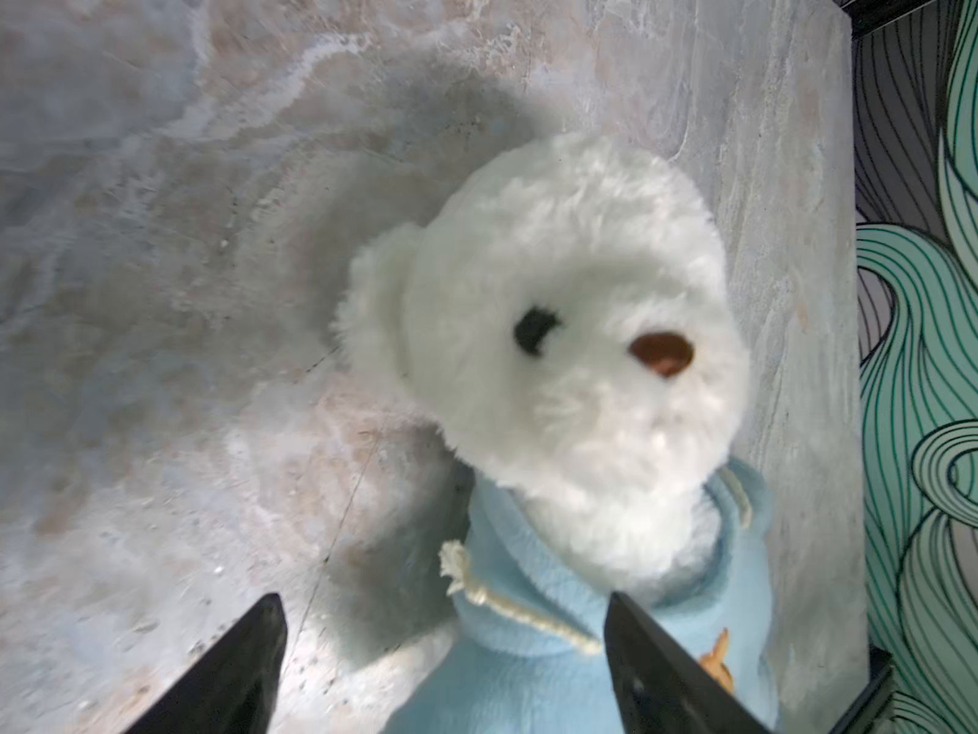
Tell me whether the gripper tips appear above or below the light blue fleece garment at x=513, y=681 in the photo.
above
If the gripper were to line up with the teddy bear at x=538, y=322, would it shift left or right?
right
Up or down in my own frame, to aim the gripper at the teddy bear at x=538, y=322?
up
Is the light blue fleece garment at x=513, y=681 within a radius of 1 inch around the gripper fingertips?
no
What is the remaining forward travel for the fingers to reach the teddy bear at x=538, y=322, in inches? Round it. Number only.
2
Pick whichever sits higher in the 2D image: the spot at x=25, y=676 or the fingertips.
the fingertips
